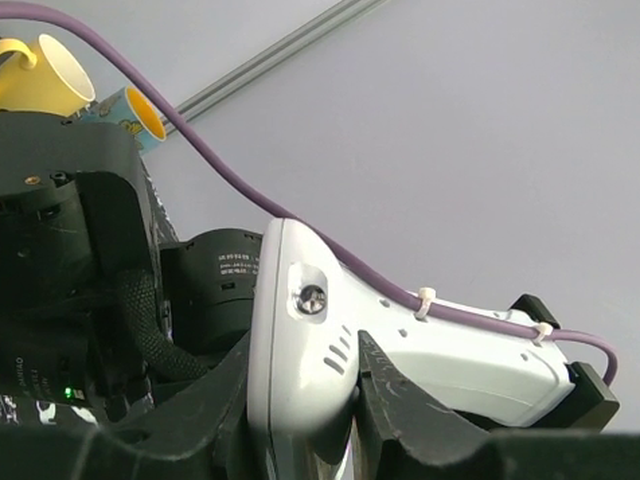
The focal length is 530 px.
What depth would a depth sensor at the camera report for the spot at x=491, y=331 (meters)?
approximately 0.303 meters
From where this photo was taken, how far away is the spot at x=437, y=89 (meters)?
approximately 0.922 meters
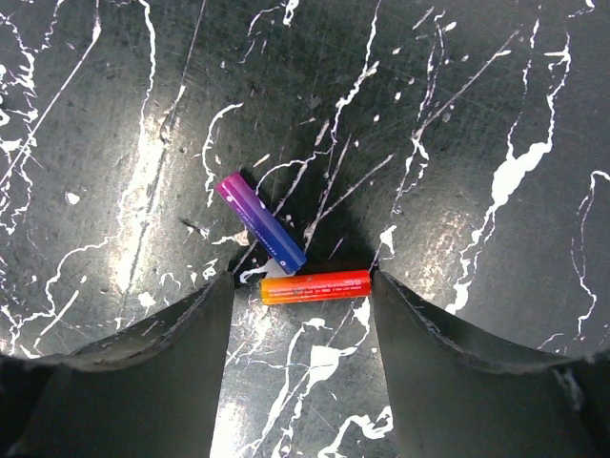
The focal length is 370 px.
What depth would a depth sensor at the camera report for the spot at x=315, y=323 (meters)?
approximately 0.159 meters
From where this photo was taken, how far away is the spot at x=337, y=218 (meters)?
approximately 0.146 meters
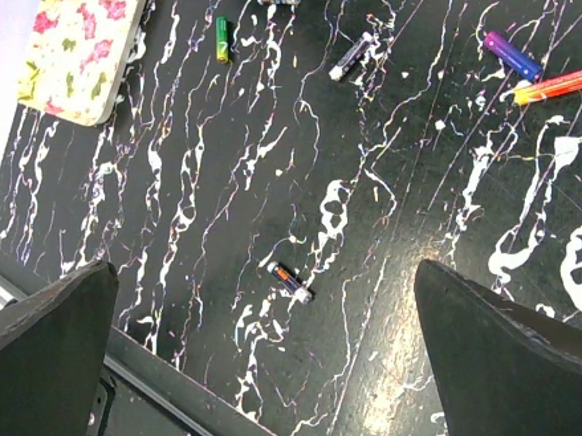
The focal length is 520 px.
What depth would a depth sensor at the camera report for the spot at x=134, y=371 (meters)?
approximately 0.503 meters
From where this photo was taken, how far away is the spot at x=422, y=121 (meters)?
approximately 0.366 meters
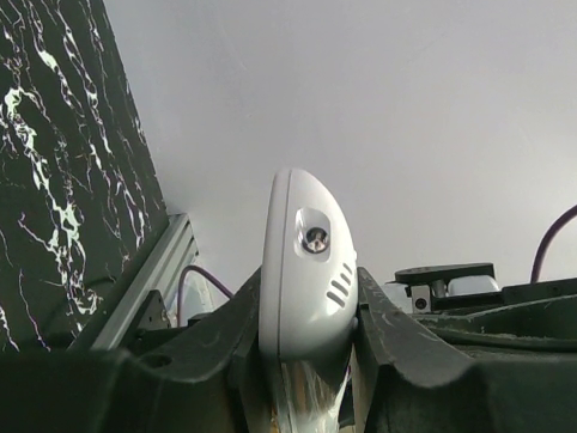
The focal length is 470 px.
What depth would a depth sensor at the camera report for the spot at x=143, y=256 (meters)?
approximately 0.611 meters
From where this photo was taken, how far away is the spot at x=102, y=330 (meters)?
approximately 0.481 meters
